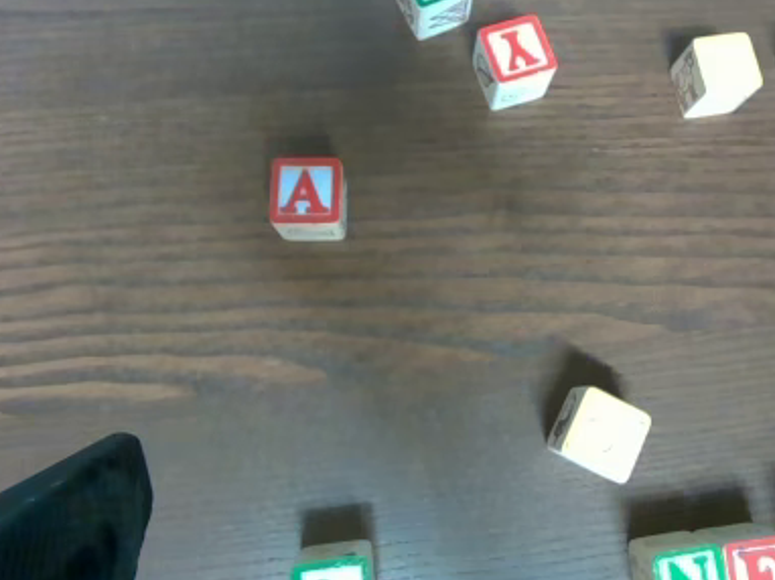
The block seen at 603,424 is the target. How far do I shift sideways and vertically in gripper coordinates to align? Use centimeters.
right 5.9, down 11.7
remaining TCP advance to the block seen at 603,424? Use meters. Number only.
0.140
